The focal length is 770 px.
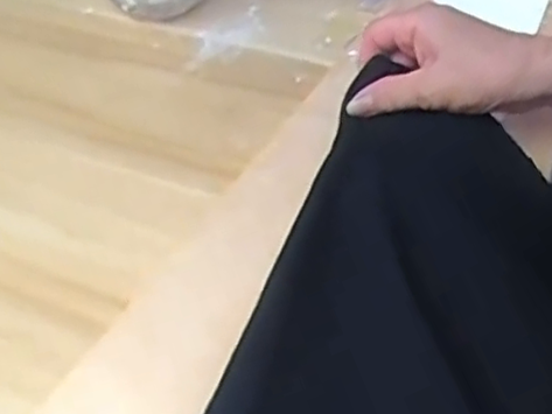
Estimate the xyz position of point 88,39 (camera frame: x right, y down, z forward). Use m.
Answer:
(-0.143, -0.128, 0.582)

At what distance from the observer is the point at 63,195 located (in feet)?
1.552

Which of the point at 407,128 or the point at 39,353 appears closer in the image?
the point at 39,353

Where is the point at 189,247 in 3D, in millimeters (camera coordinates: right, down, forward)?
(-48, 23, 433)

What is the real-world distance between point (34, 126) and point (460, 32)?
0.279 metres

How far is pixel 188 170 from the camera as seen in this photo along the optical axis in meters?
0.477

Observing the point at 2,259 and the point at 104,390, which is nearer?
the point at 104,390

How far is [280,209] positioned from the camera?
1.481 feet

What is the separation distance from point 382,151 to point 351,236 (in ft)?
0.200

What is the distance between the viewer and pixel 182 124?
1.672 feet

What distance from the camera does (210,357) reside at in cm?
37.9

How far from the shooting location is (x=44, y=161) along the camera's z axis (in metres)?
0.494

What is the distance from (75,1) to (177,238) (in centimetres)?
28.2

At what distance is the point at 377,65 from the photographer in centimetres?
46.9

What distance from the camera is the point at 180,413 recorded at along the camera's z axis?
36.5cm

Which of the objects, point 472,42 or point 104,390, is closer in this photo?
point 104,390

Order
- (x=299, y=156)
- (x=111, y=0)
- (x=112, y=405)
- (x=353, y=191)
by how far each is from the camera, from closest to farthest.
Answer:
(x=112, y=405), (x=353, y=191), (x=299, y=156), (x=111, y=0)

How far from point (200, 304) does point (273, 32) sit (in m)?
0.253

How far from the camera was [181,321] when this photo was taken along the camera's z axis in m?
0.397

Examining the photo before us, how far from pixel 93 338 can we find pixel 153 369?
0.040 meters

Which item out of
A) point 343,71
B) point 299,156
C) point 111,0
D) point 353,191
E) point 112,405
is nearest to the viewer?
point 112,405

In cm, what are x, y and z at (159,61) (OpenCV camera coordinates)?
(-8.5, -10.7, 56.2)

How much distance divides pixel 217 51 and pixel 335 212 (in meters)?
0.198
